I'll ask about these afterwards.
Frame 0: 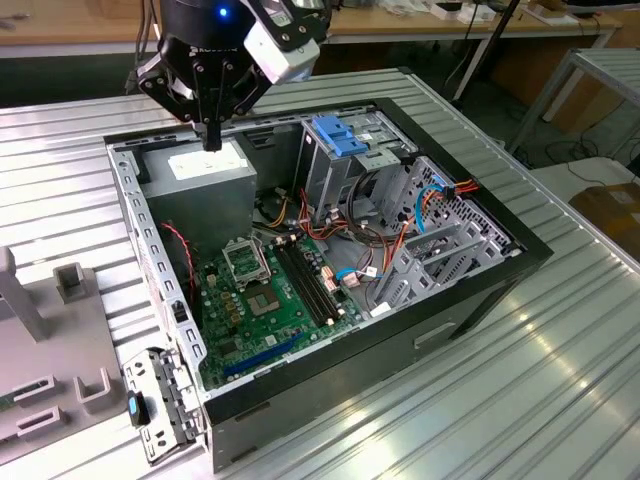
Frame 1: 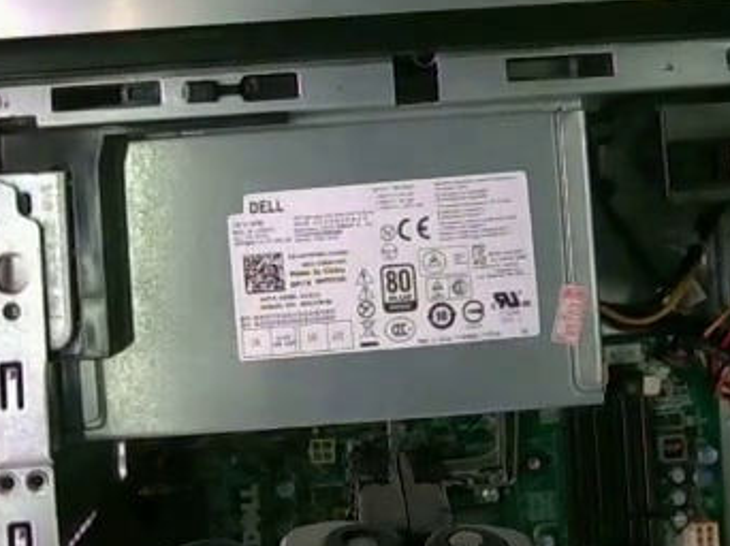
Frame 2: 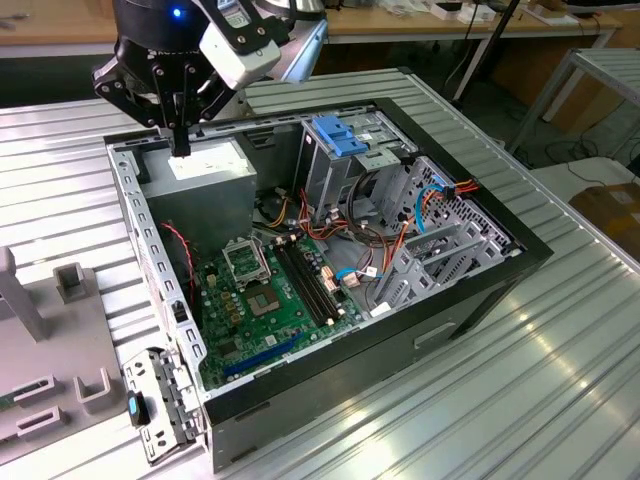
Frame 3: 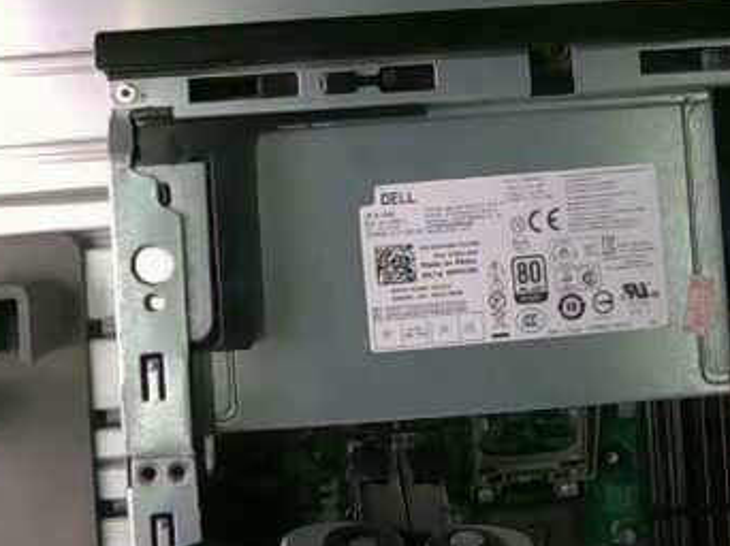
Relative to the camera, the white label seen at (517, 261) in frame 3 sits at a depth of two hundred eighteen millimetres.
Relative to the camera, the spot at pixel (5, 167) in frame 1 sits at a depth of one hundred ninety-nine millimetres.
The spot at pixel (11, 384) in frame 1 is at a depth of two hundred millimetres.
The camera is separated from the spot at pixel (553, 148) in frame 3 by two hundred fifteen millimetres.
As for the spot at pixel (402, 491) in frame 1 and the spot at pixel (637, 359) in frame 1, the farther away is the spot at pixel (637, 359) in frame 1.
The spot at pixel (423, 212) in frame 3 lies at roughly two hundred sixteen millimetres from the camera.
